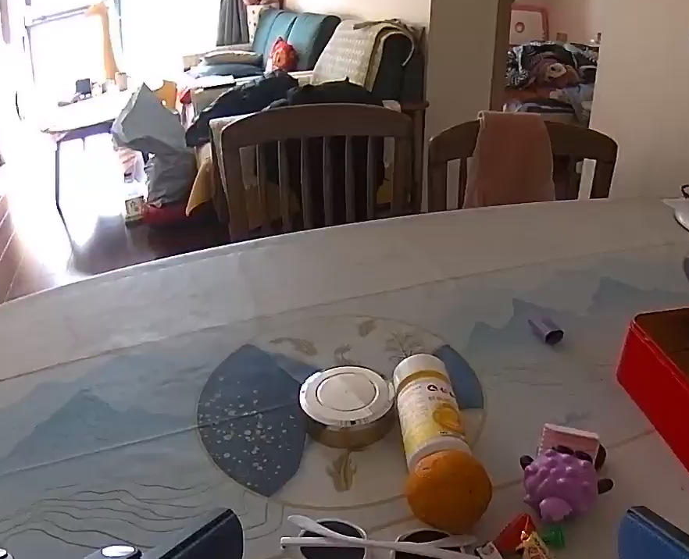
Let me check the distance from the small purple cap at column 547, row 330 to the purple spiky toy at column 561, row 485. Round it.
22cm
Determine whether the round silver tin at column 348, row 407 is located at a distance greater than 26cm from the camera.
yes
Which one is deeper in the image, the purple spiky toy at column 561, row 485 or point column 39, row 85?
point column 39, row 85
which of the orange cap at column 448, row 491 and the small purple cap at column 547, row 330 does the camera see from farther away
the small purple cap
Is distance camera to point column 662, row 469 smaller than 15cm?
no
What's the z-distance of point column 571, row 552 from the camera? Round it.
33cm
What's the z-distance of point column 105, row 261 from the camera? Round it.
255cm
What is the distance between the round silver tin at column 348, row 407 and the orange cap at column 448, row 491, measured point to point? Round it.
12cm
